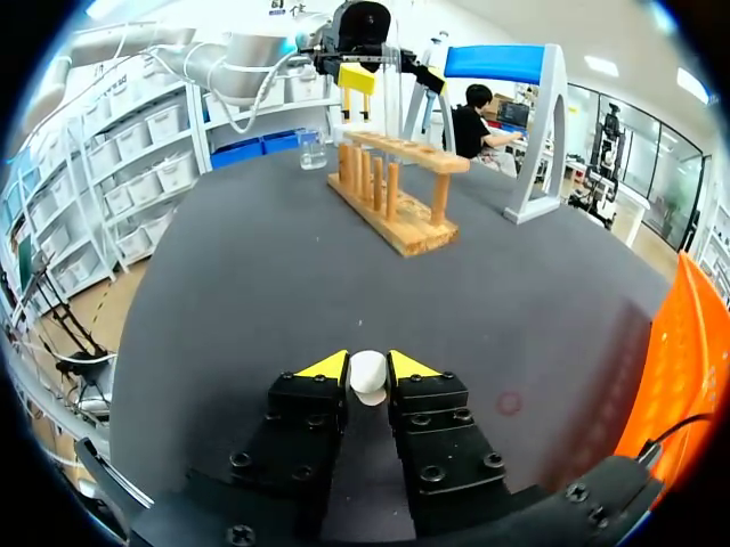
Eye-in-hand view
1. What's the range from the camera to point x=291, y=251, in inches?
around 9.2 in
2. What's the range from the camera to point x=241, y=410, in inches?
around 4.3 in
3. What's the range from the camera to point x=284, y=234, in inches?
around 10.3 in
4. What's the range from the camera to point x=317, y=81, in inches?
around 55.3 in
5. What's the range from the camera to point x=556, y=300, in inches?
around 6.6 in
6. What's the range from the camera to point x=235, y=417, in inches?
around 4.2 in
